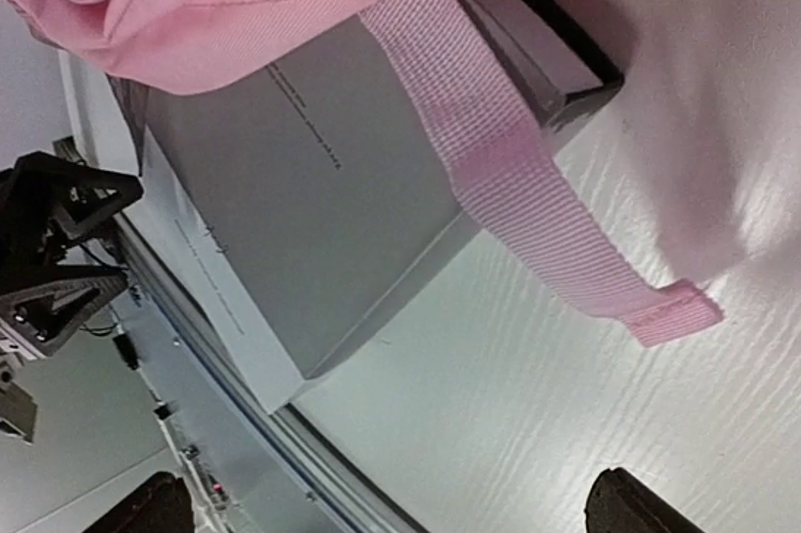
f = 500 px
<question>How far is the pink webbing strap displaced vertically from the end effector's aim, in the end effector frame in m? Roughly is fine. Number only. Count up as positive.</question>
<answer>+0.05</answer>
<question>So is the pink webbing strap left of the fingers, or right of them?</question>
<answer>right</answer>
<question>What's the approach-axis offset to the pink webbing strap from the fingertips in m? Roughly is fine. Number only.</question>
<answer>0.04</answer>
